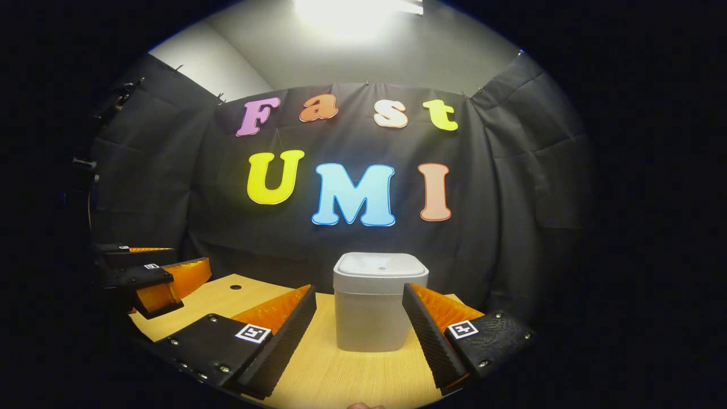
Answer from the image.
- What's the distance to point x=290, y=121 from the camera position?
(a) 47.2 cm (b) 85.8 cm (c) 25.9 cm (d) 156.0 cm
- b
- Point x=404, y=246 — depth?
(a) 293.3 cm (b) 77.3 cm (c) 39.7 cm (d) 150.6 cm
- b
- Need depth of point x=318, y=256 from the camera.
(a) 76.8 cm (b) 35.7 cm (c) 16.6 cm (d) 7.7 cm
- a
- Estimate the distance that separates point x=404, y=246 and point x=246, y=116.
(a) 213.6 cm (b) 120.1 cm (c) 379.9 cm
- b
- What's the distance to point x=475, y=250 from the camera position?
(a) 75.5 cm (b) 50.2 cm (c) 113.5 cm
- a
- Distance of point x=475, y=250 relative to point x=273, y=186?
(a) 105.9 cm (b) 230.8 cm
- a
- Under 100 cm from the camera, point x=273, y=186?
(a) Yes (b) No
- a
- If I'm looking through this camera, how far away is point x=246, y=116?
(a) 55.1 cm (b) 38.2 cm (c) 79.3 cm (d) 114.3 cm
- c
